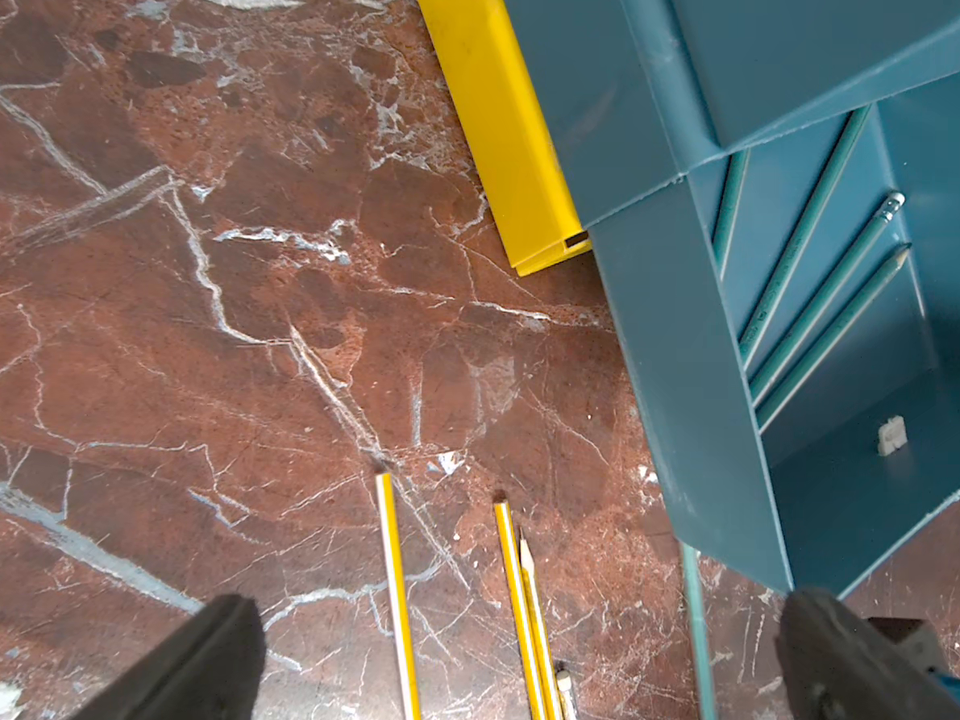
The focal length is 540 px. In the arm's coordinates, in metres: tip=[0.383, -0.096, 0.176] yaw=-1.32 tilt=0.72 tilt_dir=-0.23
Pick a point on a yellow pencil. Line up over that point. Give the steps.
Yellow pencil: at (385, 479)
Going straight down, the gripper lands at: (381, 488)
Offset right in the image ~ 0.001 m
Offset up in the image ~ 0.004 m
Image right, in the arm's axes = (cos(yaw), sin(yaw)) = (cos(-1.32), sin(-1.32)) = (0.248, -0.969)
Image up, in the arm's axes = (-sin(yaw), cos(yaw)) = (0.969, 0.248)
Move = offset right * image right + offset up * image up = 0.001 * (0.248, -0.969) + 0.004 * (0.969, 0.248) = (0.004, 0.000) m
New position = tip + move = (0.383, -0.096) + (0.004, 0.000) = (0.387, -0.096) m
Distance to move = sqrt(0.004**2 + 0.000**2) = 0.004 m
Already lined up (within 0.02 m)? 0.004 < 0.02, so yes
